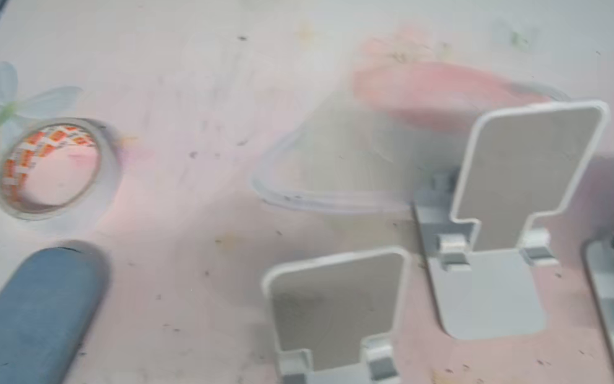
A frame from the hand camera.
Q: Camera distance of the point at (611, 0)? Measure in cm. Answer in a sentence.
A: In this image, the depth of the point at (611, 0) is roughly 44.6 centimetres.
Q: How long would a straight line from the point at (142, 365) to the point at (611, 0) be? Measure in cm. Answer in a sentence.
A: The actual distance between the point at (142, 365) and the point at (611, 0) is close to 52.3 centimetres.
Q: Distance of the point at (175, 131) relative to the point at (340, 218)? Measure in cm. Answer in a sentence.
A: The vector from the point at (340, 218) to the point at (175, 131) has a length of 16.5 centimetres.
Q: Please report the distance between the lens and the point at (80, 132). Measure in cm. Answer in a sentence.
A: In camera coordinates, the point at (80, 132) has a depth of 34.9 centimetres.
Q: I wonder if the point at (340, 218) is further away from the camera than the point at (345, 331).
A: Yes.
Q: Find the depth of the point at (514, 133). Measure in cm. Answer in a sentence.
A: The estimated depth of the point at (514, 133) from the camera is 22.6 centimetres.
